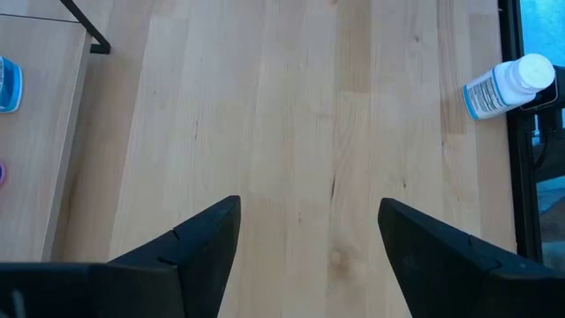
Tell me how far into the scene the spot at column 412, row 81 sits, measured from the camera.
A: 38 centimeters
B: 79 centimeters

A: 38 centimeters

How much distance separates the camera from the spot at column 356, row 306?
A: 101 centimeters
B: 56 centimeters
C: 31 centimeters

C: 31 centimeters

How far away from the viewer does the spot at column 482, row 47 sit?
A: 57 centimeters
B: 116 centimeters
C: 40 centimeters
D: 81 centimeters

C: 40 centimeters

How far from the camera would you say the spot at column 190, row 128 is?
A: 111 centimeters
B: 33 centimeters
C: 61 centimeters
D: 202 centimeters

B: 33 centimeters

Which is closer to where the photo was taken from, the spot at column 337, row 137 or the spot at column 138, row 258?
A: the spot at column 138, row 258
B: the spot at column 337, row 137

A: the spot at column 138, row 258

